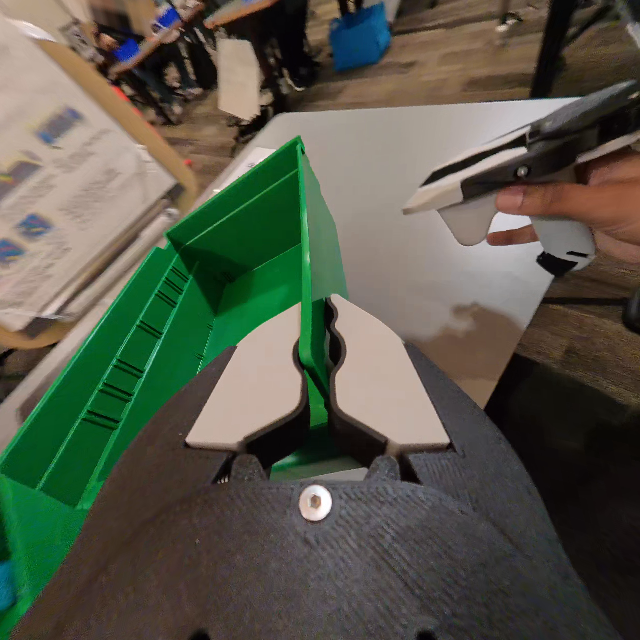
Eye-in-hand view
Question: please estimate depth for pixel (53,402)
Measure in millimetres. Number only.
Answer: 187

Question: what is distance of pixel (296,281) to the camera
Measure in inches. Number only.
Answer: 11.3

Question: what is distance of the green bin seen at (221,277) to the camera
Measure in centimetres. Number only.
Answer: 36.0

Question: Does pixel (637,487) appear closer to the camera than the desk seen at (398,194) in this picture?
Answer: Yes.

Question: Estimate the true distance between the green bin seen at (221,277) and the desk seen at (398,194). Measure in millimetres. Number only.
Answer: 312

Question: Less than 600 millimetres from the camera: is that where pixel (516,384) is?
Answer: Yes.

